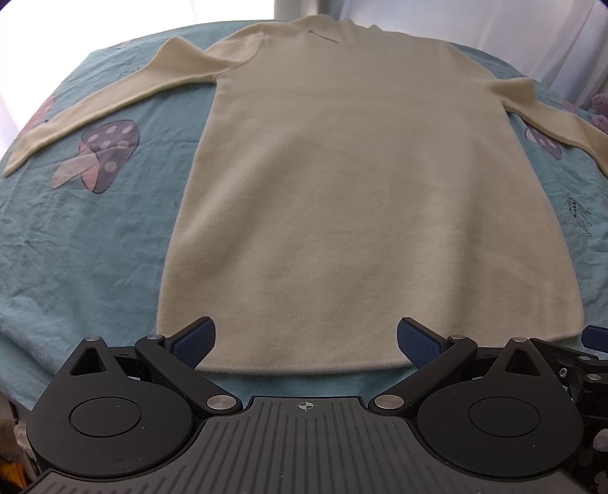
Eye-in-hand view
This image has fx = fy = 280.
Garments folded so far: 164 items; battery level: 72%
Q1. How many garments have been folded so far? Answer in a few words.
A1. 164 items

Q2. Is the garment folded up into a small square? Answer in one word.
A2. No

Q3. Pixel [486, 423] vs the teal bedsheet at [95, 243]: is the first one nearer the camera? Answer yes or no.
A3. yes

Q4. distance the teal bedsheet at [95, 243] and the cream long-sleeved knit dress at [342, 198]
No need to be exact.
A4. I'd say 224 mm.

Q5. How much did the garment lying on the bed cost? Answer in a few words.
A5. Can't tell from the photo.

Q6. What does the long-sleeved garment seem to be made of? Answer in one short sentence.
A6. It seems to be made of a soft knitted fabric.

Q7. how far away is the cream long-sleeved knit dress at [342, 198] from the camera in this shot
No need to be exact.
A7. Roughly 219 mm.

